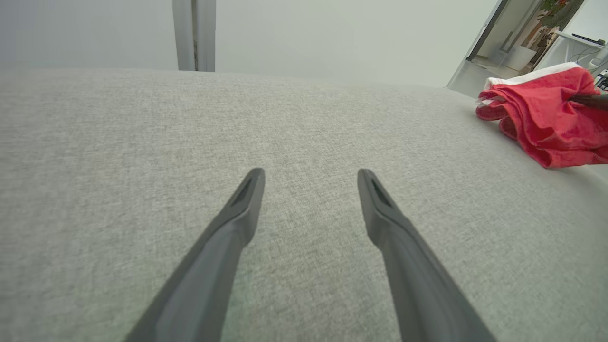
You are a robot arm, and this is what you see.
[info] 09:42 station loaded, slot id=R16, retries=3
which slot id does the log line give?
slot id R16
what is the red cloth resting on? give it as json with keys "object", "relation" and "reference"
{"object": "red cloth", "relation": "on", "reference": "grey fabric-like surface"}
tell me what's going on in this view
two grey gripper fingers reach over a wide, mostly empty grey surface that looks like fabric. a crumpled red cloth with a white part lies off to the right, with something dark touching it. behind it are pale panels, and part of a room shows in the top right corner.
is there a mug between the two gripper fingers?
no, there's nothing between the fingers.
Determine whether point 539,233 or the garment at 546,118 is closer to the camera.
point 539,233
